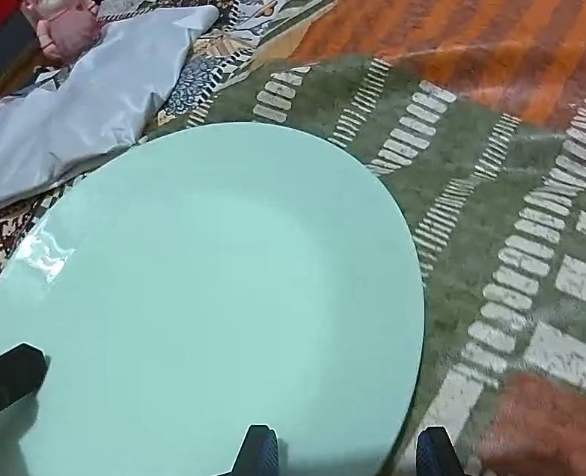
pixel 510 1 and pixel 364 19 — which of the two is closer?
pixel 510 1

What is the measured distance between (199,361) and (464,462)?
0.09 meters

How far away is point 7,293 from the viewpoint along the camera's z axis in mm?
177

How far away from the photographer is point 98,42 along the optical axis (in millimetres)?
690

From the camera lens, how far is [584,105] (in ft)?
0.55

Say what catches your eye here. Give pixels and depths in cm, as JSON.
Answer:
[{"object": "mint-green plate", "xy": [200, 335], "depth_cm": 15.0}]

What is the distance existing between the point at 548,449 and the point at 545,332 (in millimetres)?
34

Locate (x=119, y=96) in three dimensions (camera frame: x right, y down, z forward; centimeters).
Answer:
(-20.0, -16.9, 49.2)

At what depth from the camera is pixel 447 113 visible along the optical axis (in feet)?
0.61

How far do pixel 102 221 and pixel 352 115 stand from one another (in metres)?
0.12

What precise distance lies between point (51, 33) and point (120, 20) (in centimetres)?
13.9

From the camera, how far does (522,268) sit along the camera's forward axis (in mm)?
129

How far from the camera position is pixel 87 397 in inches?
5.78

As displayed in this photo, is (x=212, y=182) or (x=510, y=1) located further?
(x=510, y=1)

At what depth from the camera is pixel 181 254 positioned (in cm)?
17.0

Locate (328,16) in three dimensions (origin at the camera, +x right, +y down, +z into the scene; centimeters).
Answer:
(1.8, -13.7, 26.1)

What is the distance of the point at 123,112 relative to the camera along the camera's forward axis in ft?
1.51

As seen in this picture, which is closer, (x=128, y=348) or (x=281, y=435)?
(x=281, y=435)
